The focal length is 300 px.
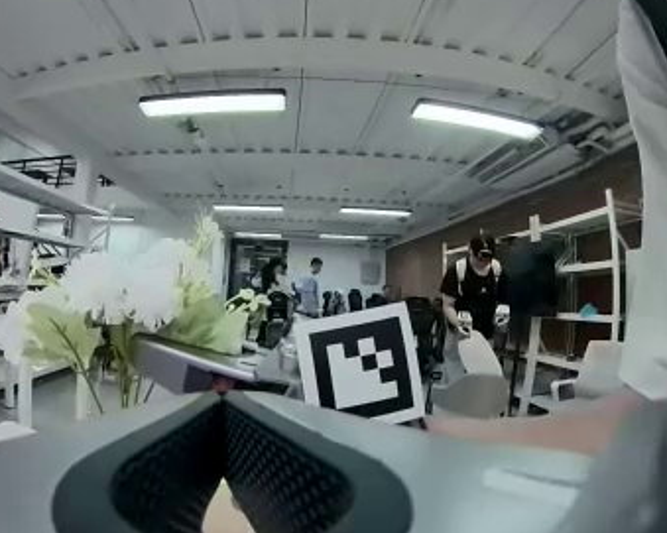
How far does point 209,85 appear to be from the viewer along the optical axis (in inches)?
88.87

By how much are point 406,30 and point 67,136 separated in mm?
3620

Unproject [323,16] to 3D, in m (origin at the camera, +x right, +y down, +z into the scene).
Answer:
(0.057, -1.664, 1.685)

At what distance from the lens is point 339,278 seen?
5.87 m

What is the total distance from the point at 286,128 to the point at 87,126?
2455 mm

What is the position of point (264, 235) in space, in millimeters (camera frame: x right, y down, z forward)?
(-1206, -565, 5221)

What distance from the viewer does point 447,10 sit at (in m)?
1.69

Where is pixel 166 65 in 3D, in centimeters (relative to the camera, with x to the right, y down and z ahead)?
(-112.1, -151.1, 166.9)

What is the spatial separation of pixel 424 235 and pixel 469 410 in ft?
15.27

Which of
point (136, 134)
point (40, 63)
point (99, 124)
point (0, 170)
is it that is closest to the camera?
point (0, 170)

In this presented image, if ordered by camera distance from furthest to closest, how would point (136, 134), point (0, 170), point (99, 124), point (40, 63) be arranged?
point (136, 134)
point (99, 124)
point (40, 63)
point (0, 170)

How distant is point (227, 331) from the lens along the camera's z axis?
0.20 meters

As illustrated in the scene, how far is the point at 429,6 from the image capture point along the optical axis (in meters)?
1.65

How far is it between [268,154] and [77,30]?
2699mm

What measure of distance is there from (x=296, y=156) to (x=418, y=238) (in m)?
3.25

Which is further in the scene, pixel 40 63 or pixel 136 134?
pixel 136 134

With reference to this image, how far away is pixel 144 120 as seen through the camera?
104.21 inches

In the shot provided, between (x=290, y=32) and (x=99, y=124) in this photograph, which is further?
(x=99, y=124)

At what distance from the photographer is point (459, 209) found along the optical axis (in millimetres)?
5856

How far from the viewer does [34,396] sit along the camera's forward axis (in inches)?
60.33

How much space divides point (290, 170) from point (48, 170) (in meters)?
6.89

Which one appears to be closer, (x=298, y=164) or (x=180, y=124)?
(x=180, y=124)

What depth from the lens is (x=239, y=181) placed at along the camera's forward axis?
461.4 centimetres
